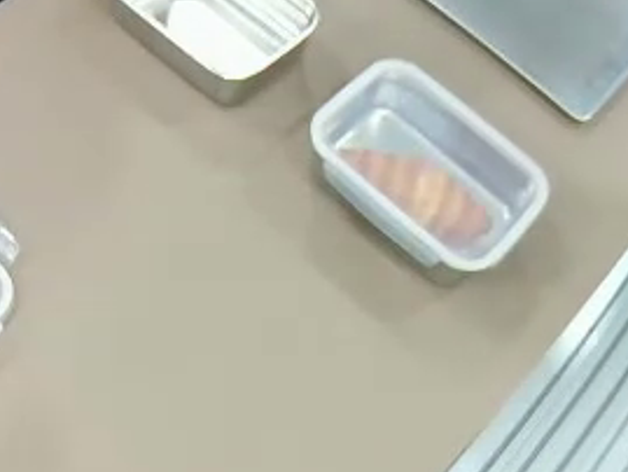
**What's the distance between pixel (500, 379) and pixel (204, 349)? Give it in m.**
0.247 m

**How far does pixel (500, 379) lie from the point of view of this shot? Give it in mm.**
690 mm

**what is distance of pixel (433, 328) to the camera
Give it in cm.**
70.0 cm

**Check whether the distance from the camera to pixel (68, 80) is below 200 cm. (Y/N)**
Y

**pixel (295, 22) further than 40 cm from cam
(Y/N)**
Y

